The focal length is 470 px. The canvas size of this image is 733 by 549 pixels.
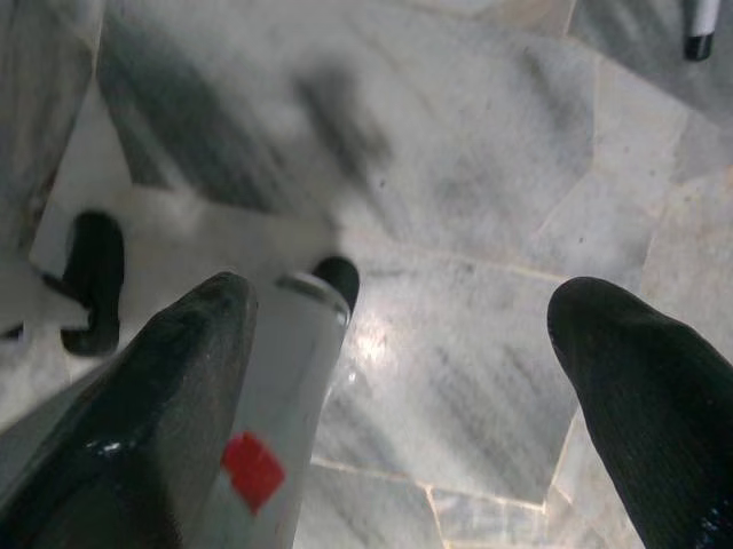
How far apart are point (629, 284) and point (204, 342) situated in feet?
2.196

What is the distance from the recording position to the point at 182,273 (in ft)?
1.990

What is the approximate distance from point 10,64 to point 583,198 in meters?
0.744

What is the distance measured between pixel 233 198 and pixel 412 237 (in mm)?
240

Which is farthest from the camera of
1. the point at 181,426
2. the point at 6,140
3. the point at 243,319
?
the point at 6,140

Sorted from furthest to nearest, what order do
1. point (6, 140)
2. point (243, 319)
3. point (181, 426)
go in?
point (6, 140), point (243, 319), point (181, 426)

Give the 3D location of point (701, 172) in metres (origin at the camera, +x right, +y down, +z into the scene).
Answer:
(0.450, -0.132, 0.616)

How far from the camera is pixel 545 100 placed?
596 millimetres

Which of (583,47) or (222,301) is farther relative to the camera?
(583,47)

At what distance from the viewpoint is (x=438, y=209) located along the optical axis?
0.605 metres

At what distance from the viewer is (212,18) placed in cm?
57.6

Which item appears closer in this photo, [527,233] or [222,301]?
[222,301]

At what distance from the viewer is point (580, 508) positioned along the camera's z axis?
0.641 meters

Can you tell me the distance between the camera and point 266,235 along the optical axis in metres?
0.606

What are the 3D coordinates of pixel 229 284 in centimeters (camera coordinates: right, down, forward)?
(-2.7, 0.3, 9.2)

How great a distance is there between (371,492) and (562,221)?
45.0 centimetres

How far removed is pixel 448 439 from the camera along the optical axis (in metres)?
0.629

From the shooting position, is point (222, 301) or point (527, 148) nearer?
point (222, 301)

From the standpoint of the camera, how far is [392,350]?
2.031 ft

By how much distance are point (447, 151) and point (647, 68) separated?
28.8cm

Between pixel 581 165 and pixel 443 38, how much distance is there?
9.57 inches

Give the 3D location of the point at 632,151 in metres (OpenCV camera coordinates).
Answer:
(0.352, -0.157, 0.607)

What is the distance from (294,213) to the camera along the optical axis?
1.983 ft
